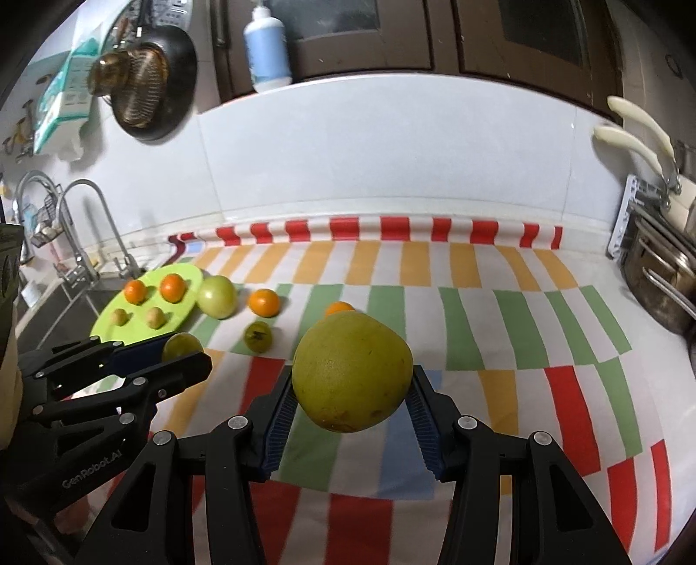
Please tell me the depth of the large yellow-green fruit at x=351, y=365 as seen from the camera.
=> Depth: 8.8 centimeters.
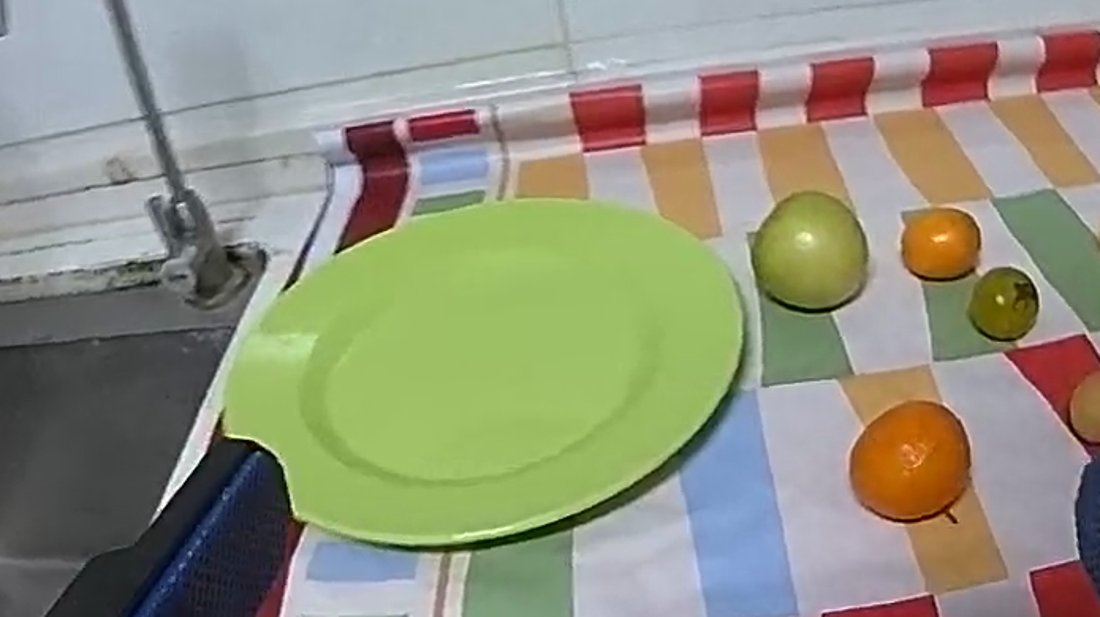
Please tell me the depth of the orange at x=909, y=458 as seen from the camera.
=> Depth: 29.5 centimeters.
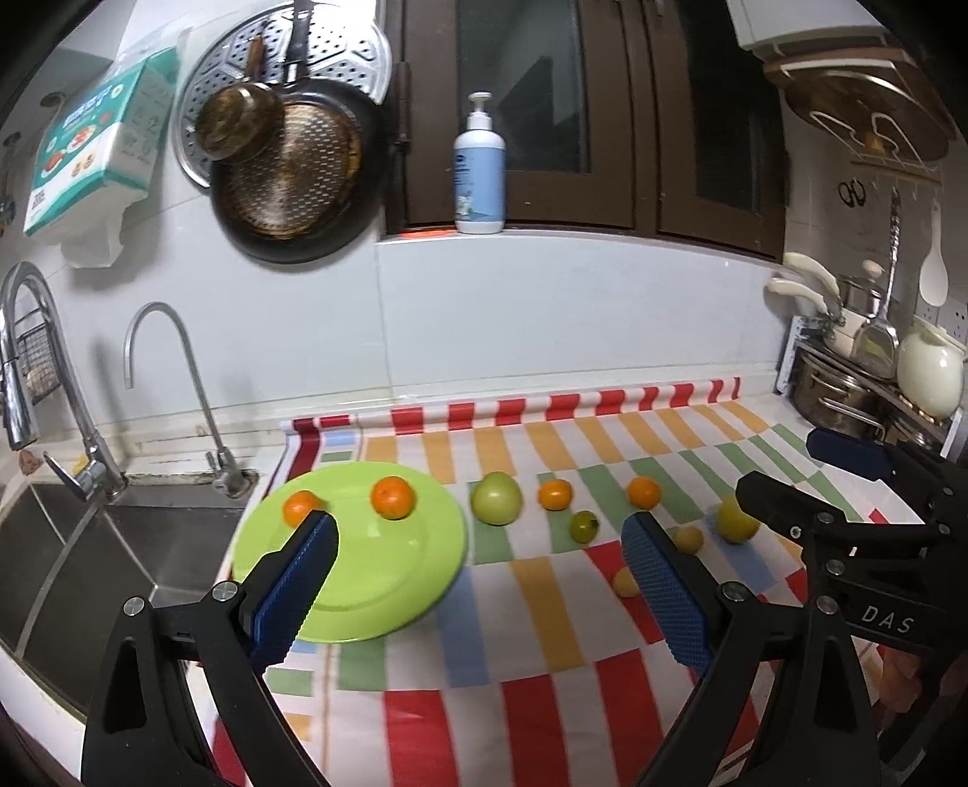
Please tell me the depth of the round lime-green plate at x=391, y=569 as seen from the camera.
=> Depth: 29.0 centimeters.
